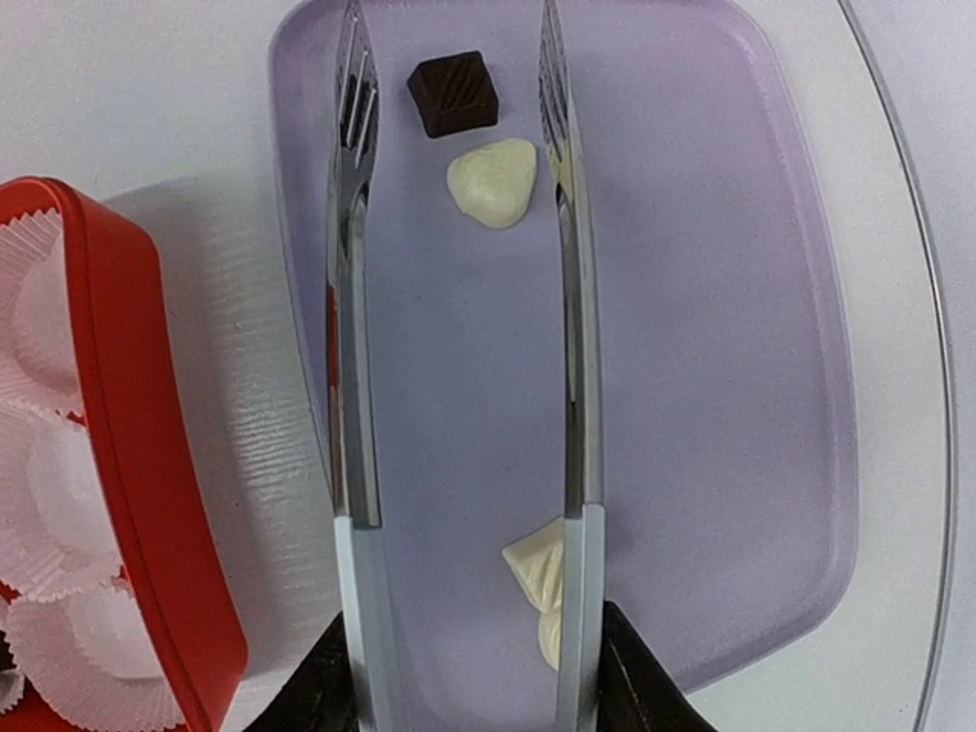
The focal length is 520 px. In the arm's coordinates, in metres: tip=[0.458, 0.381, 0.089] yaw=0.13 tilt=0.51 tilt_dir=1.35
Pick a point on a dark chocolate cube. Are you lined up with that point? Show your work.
Dark chocolate cube: pixel (452, 87)
Going straight down, the gripper lands at: (428, 521)
Error right in the picture ≈ 0.007 m
Error up in the picture ≈ 0.147 m
Picture right, in the arm's axes = (cos(yaw), sin(yaw)) = (cos(0.13), sin(0.13)) = (0.992, 0.130)
Picture up, in the arm's axes = (-sin(yaw), cos(yaw)) = (-0.130, 0.992)
Move = error right × picture right + error up × picture up = 0.007 × (0.992, 0.130) + 0.147 × (-0.130, 0.992) = (-0.012, 0.147) m
New position = tip + move = (0.458, 0.381) + (-0.012, 0.147) = (0.446, 0.528) m
Length of the move = √((-0.012)² + 0.147²) = 0.147 m
Lined up (within 0.02 m)? 0.147 ≥ 0.02, so no
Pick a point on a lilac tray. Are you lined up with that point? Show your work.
Lilac tray: pixel (734, 461)
Going straight down, the gripper lands at: (428, 521)
Error right in the picture ≈ 0.124 m
Error up in the picture ≈ 0.012 m
Picture right, in the arm's axes = (cos(yaw), sin(yaw)) = (cos(0.13), sin(0.13)) = (0.992, 0.130)
Picture up, in the arm's axes = (-sin(yaw), cos(yaw)) = (-0.130, 0.992)
Move = error right × picture right + error up × picture up = 0.124 × (0.992, 0.130) + 0.012 × (-0.130, 0.992) = (0.121, 0.028) m
New position = tip + move = (0.458, 0.381) + (0.121, 0.028) = (0.579, 0.409) m
Length of the move = √(0.121² + 0.028²) = 0.124 m
Lined up (within 0.02 m)? 0.124 ≥ 0.02, so no
